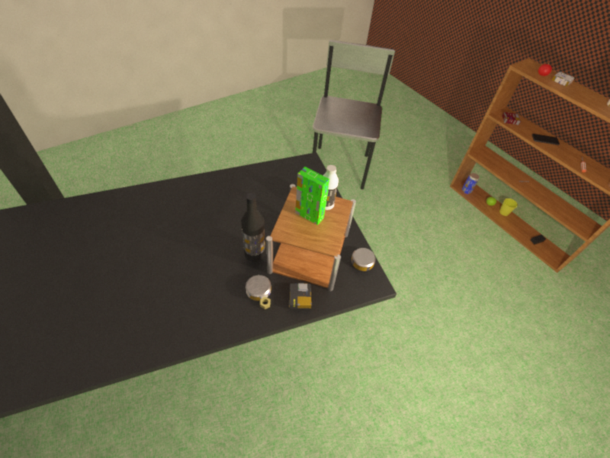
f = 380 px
Q1. Would you say the spot at pixel column 336, row 57 is behind the bottle located at column 253, row 230, depth-wise, from the camera's view?
A1. yes

Q2. Is the spot at pixel column 264, row 306 less than 2 m from the camera?
A2. yes

Q3. how far the box located at column 300, row 296 from the can located at column 363, row 259
In metres, please. Number only.
A3. 0.28

